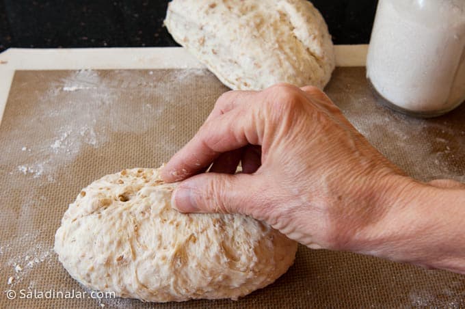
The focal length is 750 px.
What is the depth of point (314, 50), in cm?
66.3
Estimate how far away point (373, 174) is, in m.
0.447
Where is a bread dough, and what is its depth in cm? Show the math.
Position in the image: (163, 245)
Opposite edges: (61, 226), (288, 265)
Apparent size = √((288 − 61)² + (265 − 226)²) = 230 px
True size ≈ 16.0 cm
Distance from the camera = focal length × true size ÷ apparent size = 750 × 16.0 ÷ 230 = 52.2 cm
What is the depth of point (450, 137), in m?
0.651
